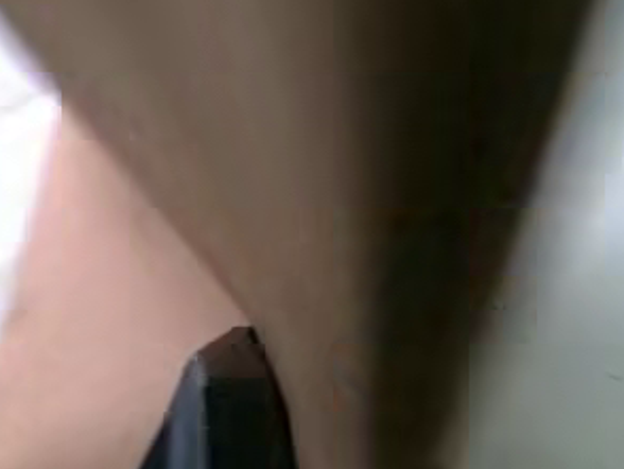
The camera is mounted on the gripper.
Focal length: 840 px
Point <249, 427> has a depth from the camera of seven centimetres.
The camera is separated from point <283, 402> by eight centimetres.
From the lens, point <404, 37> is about eleven centimetres away.
